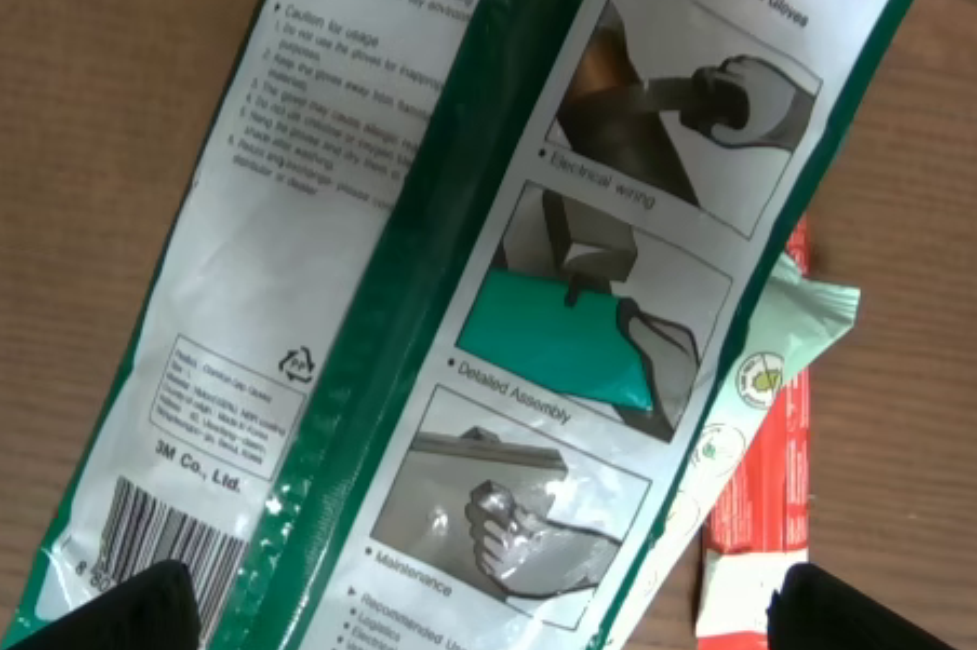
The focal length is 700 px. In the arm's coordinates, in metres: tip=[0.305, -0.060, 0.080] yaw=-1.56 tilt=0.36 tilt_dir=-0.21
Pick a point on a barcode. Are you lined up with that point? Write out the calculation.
Barcode: at (171, 538)
Spot straight below the gripper: (452, 483)
Gap right in the image ≈ -0.065 m
Gap up in the image ≈ -0.016 m
Image right, in the arm's axes = (cos(yaw), sin(yaw)) = (cos(-1.56), sin(-1.56)) = (0.011, -1.000)
Image up, in the arm's axes = (-sin(yaw), cos(yaw)) = (1.000, 0.011)
Move = gap right · image right + gap up · image up = -0.065 · (0.011, -1.000) + (-0.016) · (1.000, 0.011) = (-0.017, 0.065) m
Goal = tip + move = (0.305, -0.060) + (-0.017, 0.065) = (0.288, 0.005) m
Length of the move = √((-0.017)² + 0.065²) = 0.067 m
Lined up (within 0.02 m)? 0.067 ≥ 0.02, so no
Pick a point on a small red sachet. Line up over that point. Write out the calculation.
Small red sachet: at (757, 549)
Spot straight below the gripper: (452, 483)
Gap right in the image ≈ 0.082 m
Gap up in the image ≈ -0.025 m
Image right, in the arm's axes = (cos(yaw), sin(yaw)) = (cos(-1.56), sin(-1.56)) = (0.011, -1.000)
Image up, in the arm's axes = (-sin(yaw), cos(yaw)) = (1.000, 0.011)
Move = gap right · image right + gap up · image up = 0.082 · (0.011, -1.000) + (-0.025) · (1.000, 0.011) = (-0.024, -0.082) m
Goal = tip + move = (0.305, -0.060) + (-0.024, -0.082) = (0.281, -0.142) m
Length of the move = √((-0.024)² + (-0.082)²) = 0.085 m
Lined up before moving (within 0.02 m)? 0.085 ≥ 0.02, so no
